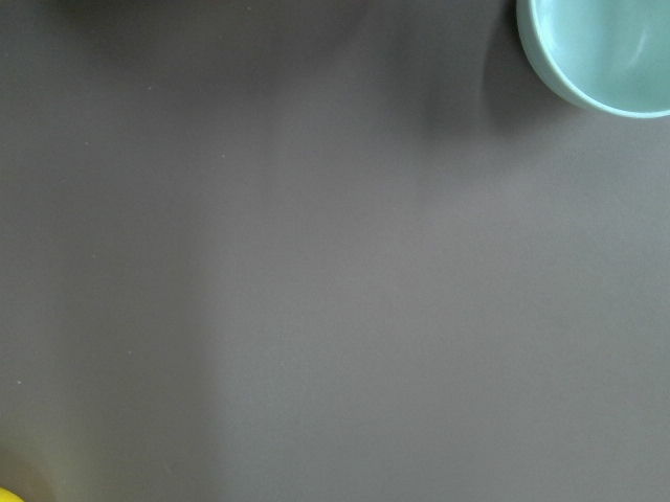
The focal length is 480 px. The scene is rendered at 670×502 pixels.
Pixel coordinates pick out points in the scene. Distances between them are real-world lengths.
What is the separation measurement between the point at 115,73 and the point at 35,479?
10.45 inches

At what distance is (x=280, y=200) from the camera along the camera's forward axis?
30.6cm

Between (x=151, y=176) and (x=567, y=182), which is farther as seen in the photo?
(x=567, y=182)

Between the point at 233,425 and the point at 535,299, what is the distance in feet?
0.727

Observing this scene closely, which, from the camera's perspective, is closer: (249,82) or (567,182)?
(249,82)

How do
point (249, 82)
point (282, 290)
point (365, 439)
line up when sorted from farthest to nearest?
point (365, 439)
point (282, 290)
point (249, 82)

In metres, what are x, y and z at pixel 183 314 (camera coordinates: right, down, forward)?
(-0.098, 0.042, 0.310)

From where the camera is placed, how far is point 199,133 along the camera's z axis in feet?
0.969

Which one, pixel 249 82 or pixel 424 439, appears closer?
pixel 249 82

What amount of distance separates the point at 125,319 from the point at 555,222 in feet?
0.948

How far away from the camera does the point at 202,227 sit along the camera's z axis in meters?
0.304

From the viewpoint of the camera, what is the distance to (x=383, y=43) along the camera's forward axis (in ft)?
0.981

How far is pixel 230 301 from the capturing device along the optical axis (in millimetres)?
312

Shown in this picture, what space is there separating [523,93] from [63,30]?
0.282m

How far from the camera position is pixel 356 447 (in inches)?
13.19

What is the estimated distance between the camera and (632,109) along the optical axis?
278mm

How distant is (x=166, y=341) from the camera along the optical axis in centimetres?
31.1

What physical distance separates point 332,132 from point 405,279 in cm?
10.7

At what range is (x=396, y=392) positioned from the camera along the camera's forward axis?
0.332 metres

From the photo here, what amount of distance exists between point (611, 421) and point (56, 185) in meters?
0.410

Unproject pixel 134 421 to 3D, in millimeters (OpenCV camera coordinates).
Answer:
(-132, 113, 317)

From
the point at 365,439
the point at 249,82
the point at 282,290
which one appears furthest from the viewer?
the point at 365,439

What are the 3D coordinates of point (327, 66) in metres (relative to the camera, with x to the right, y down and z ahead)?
(-0.006, -0.113, 0.297)
